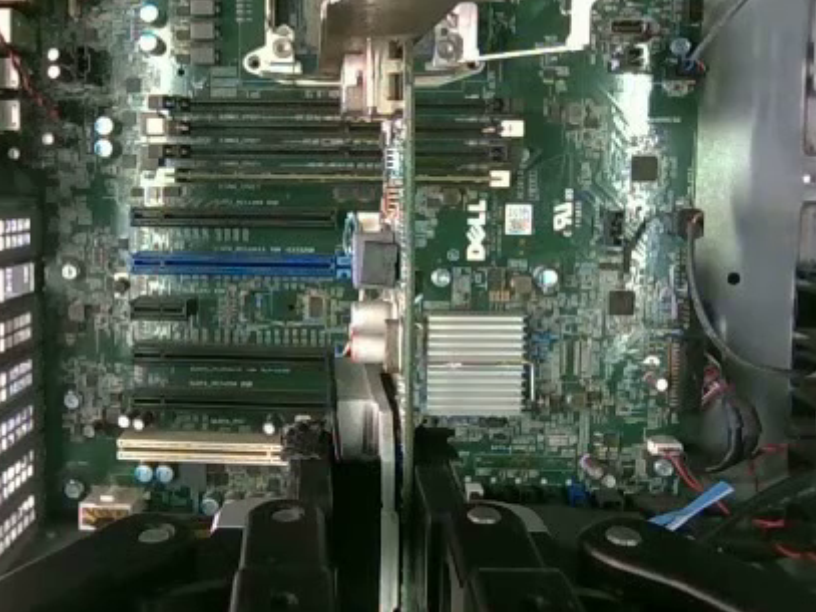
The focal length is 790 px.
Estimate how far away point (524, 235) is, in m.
0.34
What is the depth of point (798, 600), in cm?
8.6
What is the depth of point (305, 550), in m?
0.10
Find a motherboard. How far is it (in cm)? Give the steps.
Pixel: (436, 207)
Endpoints: (9, 154), (695, 141)
Span in pixels = √((695 - 9)² + (154 - 141)²) = 686 px
Actual span ≈ 29.5 cm
Depth = focal length × actual span / span in pixels = 790 × 29.5 / 686 = 34.0 cm
